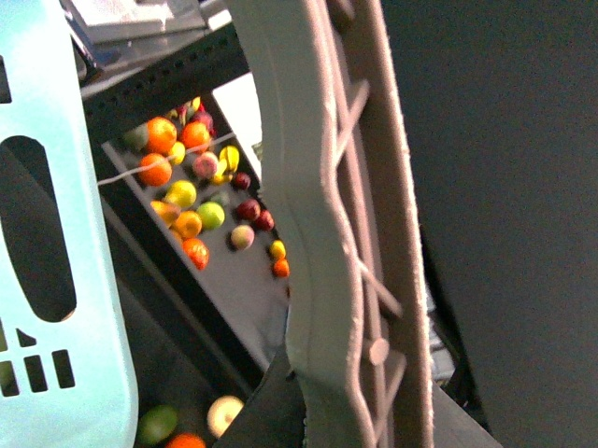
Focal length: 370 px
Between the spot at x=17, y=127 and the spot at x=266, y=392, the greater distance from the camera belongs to the spot at x=17, y=127.
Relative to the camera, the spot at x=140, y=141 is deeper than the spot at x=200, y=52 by 13.8 inches.
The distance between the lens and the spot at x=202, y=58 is 21.3 inches.
